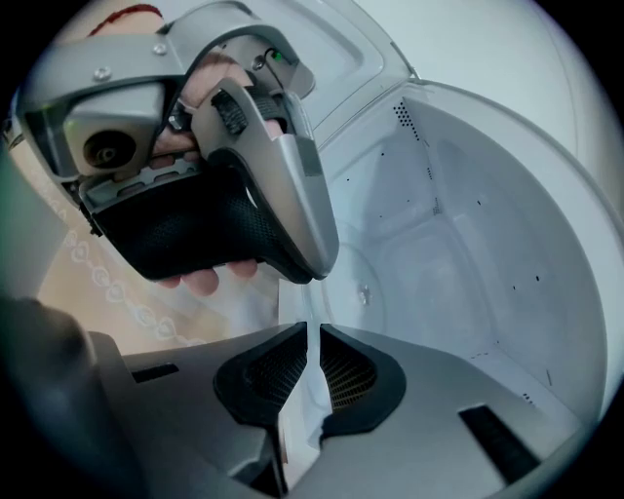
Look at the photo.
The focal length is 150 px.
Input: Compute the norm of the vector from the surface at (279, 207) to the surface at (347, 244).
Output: 19.0 cm
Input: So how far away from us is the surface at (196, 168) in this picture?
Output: 8.0 cm
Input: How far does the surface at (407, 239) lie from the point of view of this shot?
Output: 30.1 cm
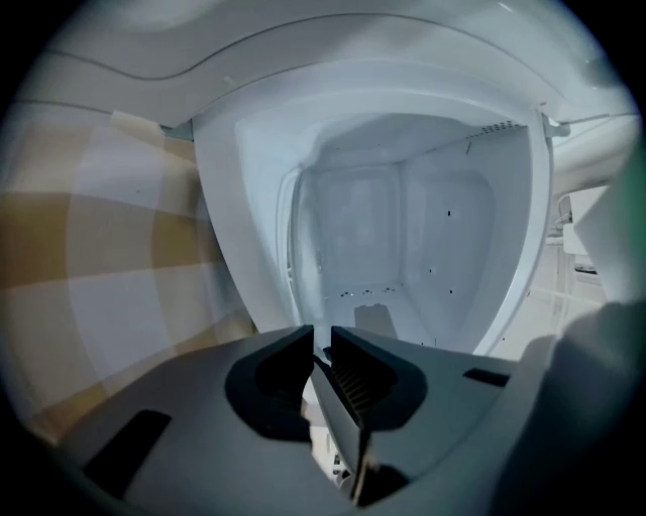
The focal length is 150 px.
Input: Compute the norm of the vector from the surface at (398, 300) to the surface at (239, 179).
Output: 33.9 cm
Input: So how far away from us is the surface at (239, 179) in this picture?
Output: 6.3 cm
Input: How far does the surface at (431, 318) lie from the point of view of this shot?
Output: 21.5 cm
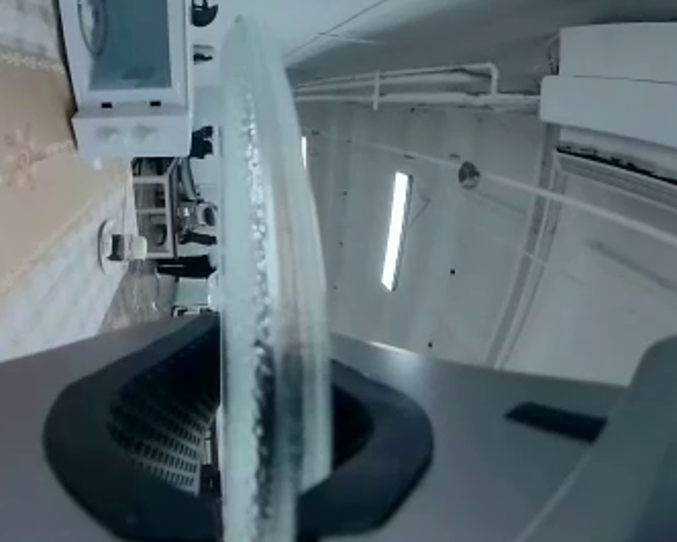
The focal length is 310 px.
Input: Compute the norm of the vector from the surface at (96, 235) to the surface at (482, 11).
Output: 237.9 cm
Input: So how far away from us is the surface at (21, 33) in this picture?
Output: 18.3 cm
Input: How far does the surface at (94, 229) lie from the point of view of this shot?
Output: 57.1 cm
